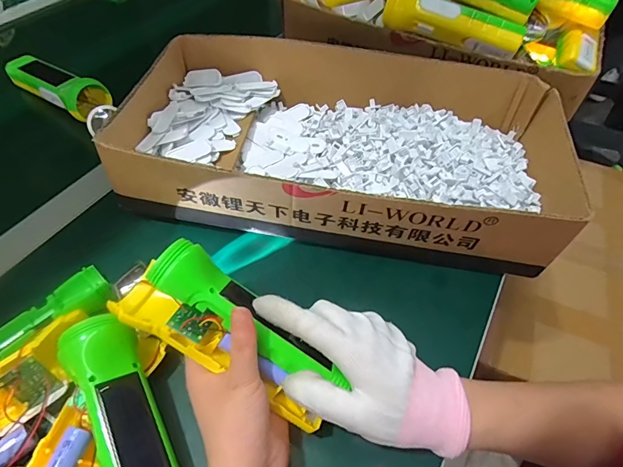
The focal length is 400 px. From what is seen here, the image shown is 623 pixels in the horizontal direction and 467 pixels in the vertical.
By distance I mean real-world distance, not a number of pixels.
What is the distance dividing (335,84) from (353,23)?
0.101 meters

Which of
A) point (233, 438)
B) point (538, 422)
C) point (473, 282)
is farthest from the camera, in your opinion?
point (473, 282)

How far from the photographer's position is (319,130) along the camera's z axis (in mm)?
482

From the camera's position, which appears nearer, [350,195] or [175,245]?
[175,245]

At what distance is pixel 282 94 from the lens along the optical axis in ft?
1.645

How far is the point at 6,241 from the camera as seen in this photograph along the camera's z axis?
0.390 m

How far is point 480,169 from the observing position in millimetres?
395

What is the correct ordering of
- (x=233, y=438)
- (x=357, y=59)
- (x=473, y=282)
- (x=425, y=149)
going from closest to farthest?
1. (x=233, y=438)
2. (x=473, y=282)
3. (x=425, y=149)
4. (x=357, y=59)

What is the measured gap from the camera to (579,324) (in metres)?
0.608

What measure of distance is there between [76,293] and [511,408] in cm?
35.3

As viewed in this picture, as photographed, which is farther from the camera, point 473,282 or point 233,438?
point 473,282

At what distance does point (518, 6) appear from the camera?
454mm

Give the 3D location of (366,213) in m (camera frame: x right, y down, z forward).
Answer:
(0.047, -0.017, 0.339)

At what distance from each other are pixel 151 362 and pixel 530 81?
48.0cm

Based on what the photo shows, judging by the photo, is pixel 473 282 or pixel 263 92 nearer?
pixel 473 282

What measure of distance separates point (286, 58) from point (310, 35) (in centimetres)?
11.9

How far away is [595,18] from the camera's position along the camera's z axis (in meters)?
0.467

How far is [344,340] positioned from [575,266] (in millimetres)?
576

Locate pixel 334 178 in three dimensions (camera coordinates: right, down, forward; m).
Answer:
(0.025, -0.060, 0.434)

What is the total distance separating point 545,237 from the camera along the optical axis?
33.3 cm

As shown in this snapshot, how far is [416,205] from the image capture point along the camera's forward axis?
32.0cm

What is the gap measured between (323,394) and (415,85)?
381 mm

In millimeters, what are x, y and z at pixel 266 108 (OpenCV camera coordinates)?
(-56, -156, 496)
